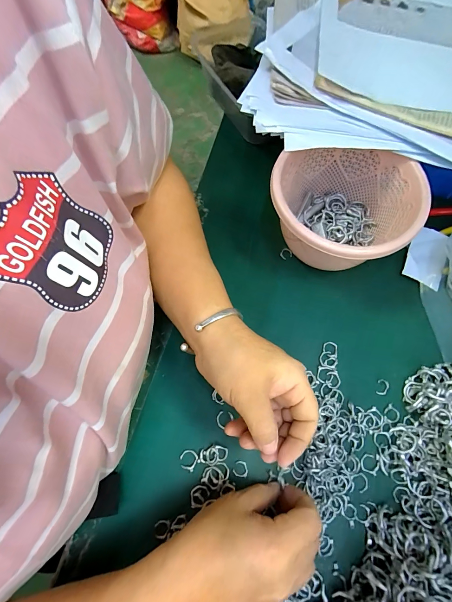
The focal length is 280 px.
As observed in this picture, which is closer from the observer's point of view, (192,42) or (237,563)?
(237,563)

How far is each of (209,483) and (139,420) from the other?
92 millimetres

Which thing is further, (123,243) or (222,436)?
(222,436)

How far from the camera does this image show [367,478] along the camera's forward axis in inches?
10.07

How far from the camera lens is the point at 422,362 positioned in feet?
0.959

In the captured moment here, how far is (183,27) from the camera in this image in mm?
1736

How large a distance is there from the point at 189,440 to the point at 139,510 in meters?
0.073

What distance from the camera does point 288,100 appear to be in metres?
0.306

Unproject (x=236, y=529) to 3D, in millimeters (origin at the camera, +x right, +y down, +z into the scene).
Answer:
(8, 159, 186)

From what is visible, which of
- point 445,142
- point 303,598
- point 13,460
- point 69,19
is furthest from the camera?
point 445,142

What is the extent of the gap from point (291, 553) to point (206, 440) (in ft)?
0.391

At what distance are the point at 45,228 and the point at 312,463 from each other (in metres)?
0.273

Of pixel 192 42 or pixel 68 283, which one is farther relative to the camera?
pixel 192 42

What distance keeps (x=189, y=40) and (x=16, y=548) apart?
7.499ft

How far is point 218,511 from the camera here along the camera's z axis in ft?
0.663

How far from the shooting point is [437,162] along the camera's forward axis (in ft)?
0.895

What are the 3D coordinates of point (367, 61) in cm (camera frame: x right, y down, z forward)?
(17.9, -29.8, 36.6)

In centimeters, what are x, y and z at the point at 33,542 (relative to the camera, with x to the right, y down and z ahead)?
(-11.4, 14.4, 16.7)

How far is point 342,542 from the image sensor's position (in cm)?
23.9

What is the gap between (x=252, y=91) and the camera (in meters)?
0.315

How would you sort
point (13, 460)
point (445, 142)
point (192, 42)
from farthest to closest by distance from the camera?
point (192, 42) → point (445, 142) → point (13, 460)

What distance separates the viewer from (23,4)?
123 mm

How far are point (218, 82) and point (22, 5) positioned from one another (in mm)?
321
